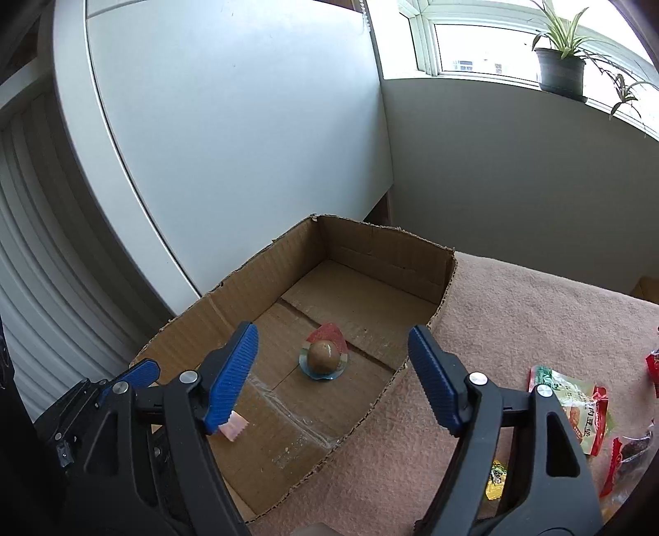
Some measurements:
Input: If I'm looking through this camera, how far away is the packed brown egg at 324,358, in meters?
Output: 0.187
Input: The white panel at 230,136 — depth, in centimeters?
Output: 26.0
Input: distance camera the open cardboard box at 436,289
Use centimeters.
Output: 21.6
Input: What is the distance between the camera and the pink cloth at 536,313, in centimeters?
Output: 18.3
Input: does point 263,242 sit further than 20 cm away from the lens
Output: yes
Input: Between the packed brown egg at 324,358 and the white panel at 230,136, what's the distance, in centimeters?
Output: 26.2
